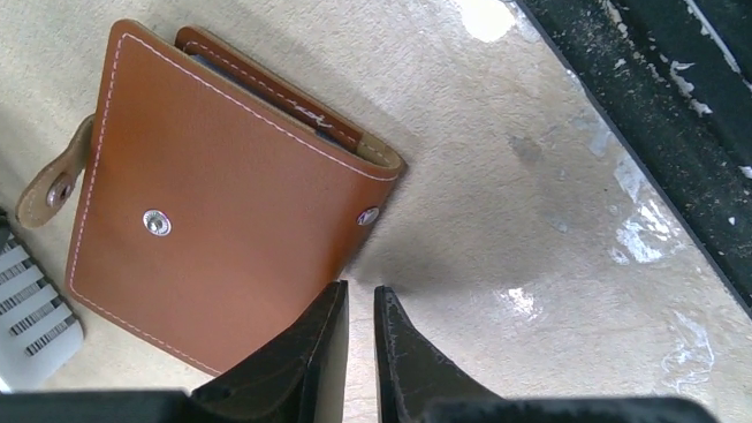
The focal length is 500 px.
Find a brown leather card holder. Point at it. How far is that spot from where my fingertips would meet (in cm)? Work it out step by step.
Where the fingertips would meet: pixel (359, 296), depth ≈ 14.8 cm
Brown leather card holder: pixel (237, 187), depth ≈ 13.4 cm
Forward = object depth - fingertip depth = 13.4 - 14.8 = -1.4 cm
Right of the fingertips ≈ -3.2 cm
Down from the fingertips ≈ -3.2 cm
Distance = √(forward² + right² + down²) = √((-1.4)² + (-3.2)² + (-3.2)²) = 4.7 cm
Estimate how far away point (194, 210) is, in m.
0.141
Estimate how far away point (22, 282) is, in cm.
19.4
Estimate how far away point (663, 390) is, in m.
0.139
